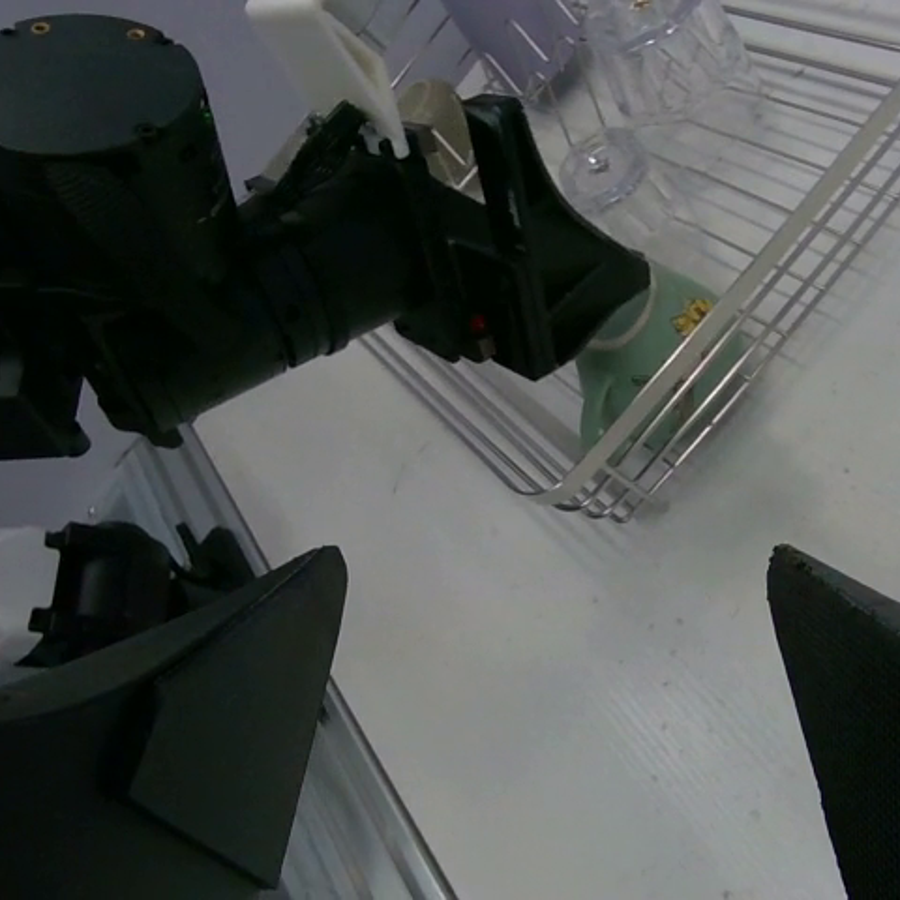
To push the green mug at 653,323 off the farther of the photo's left and right edges, which side of it do I poke, right or left?
Answer:
right
Is there more horizontal room between the green mug at 653,323 and the right edge of the photo than between it and the left edge?
Answer:
no
Where should a robot be, right or left of the rack at 867,135, to pull it away from the side edge of the picture it's nearest?
Answer:
left
Before grasping, the arm should get the rack at 867,135 into the image centre. Should the camera yaw left or right?
Answer:
right
